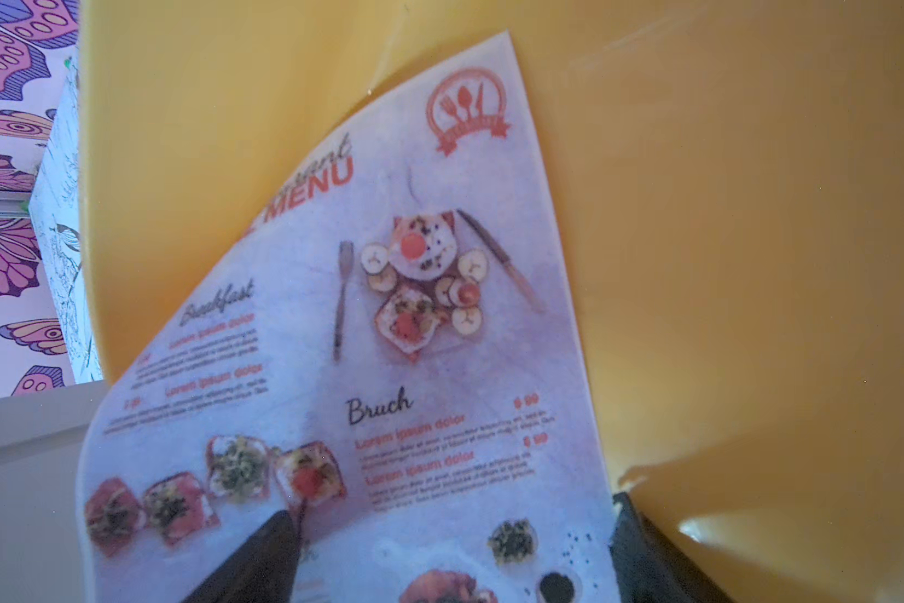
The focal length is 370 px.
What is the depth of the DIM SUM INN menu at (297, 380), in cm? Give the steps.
Actual size ~ 12.6 cm
Edges: (101, 408), (578, 342)
Size in the image = sqrt((578 - 101)**2 + (408 - 342)**2) = 482 px
Distance = focal length * actual size / size in the image = 370 * 12.6 / 482 = 9.7 cm
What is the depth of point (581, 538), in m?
0.09
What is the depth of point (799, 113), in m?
0.07
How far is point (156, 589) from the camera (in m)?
0.10
